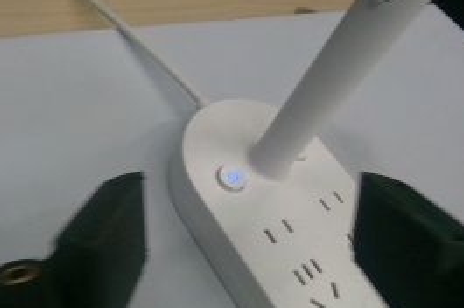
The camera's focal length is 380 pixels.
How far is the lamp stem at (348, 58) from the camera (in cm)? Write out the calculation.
True size ≈ 2.0 cm
Edge pixels: (327, 40), (366, 73)
Size in the image = √((366 - 327)² + (73 - 40)²) = 51 px
Depth = focal length · true size / size in the image = 380 · 2.0 / 51 = 14.9 cm
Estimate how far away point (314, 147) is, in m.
0.24
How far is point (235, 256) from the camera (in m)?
0.18
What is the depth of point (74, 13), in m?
0.31
